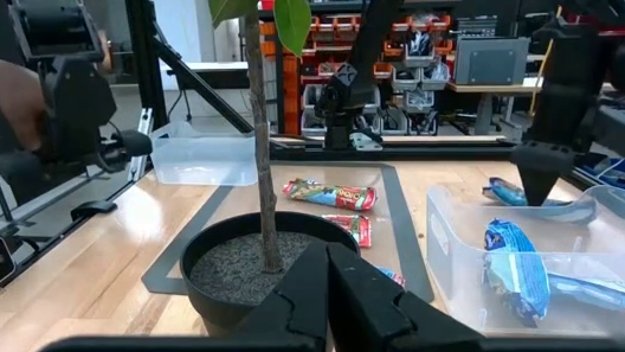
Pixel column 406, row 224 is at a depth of 49.8 centimetres.
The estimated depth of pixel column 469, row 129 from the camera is 305.7 centimetres.
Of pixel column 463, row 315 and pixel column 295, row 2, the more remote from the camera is pixel column 463, row 315.
